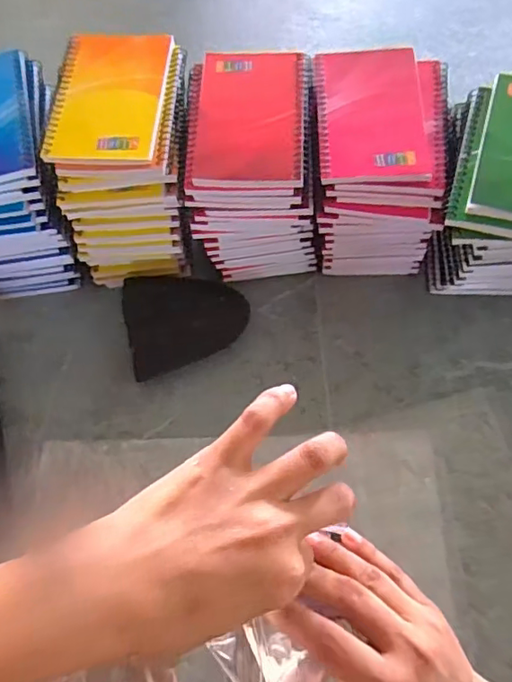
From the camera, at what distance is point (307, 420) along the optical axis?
452mm

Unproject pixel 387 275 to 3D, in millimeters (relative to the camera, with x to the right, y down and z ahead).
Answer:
(124, -61, 514)

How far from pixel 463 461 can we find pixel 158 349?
27.5 cm

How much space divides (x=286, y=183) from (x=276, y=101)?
77 mm

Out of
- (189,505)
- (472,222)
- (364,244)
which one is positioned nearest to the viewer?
(189,505)

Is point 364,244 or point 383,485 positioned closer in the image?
point 383,485

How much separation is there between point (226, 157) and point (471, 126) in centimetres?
19.0

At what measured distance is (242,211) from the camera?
1.417ft

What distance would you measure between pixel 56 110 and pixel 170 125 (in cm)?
8.7

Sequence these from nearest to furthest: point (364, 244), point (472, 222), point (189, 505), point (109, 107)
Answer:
point (189, 505)
point (472, 222)
point (109, 107)
point (364, 244)

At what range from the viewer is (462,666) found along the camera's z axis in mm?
267

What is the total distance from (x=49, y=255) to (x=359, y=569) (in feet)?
1.24

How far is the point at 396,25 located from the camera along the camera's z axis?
2.165 feet

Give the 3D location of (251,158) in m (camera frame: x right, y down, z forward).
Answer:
(-0.003, -0.136, 0.417)

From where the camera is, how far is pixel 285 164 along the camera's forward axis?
413 millimetres

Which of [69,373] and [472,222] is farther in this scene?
[69,373]

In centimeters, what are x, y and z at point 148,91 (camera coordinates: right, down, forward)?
(-8.3, -19.2, 43.8)

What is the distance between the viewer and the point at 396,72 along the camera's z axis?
0.45 metres

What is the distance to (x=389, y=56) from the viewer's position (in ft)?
1.52

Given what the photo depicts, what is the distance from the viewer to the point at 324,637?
9.77 inches

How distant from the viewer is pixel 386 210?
0.42 meters

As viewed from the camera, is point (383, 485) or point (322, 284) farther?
point (322, 284)

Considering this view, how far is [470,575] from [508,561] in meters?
0.03
